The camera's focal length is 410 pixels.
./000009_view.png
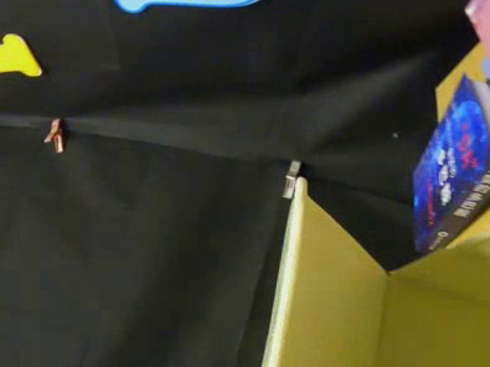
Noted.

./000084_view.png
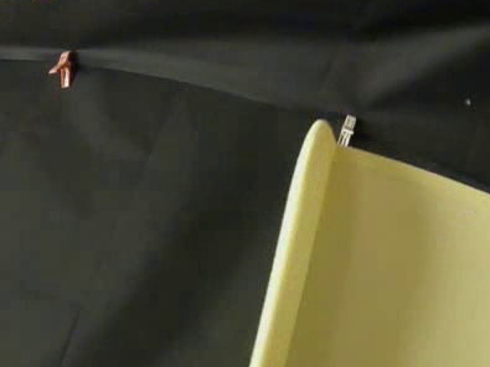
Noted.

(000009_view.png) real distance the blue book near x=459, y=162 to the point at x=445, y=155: 62mm
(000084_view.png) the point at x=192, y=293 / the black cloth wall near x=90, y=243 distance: 247mm
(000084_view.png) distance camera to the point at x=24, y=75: 1025mm
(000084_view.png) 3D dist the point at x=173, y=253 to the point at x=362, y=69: 592mm
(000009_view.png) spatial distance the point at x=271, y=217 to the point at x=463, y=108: 634mm
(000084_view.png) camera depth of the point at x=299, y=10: 734mm
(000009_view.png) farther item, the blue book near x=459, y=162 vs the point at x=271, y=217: the point at x=271, y=217
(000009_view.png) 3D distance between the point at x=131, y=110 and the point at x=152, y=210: 340mm
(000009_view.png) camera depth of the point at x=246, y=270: 964mm
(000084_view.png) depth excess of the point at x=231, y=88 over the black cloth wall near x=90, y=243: 152mm
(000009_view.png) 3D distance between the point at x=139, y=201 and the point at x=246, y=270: 365mm
